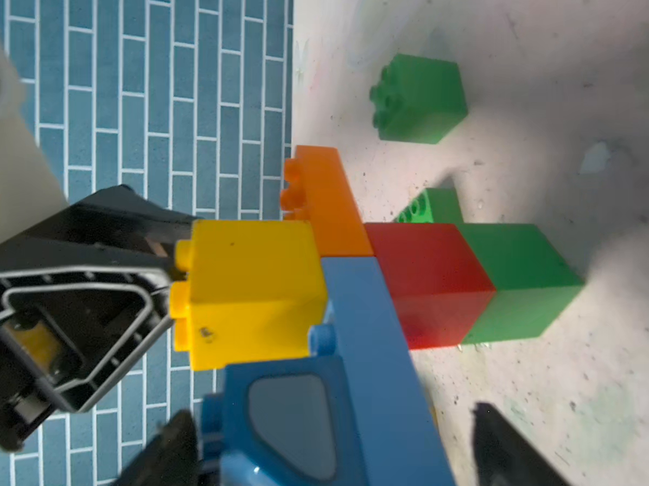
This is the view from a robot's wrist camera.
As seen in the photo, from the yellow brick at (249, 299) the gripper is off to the right.
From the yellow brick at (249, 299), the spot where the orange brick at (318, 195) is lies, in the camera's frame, 1.8 centimetres to the right, 2.8 centimetres up and 3.8 centimetres forward.
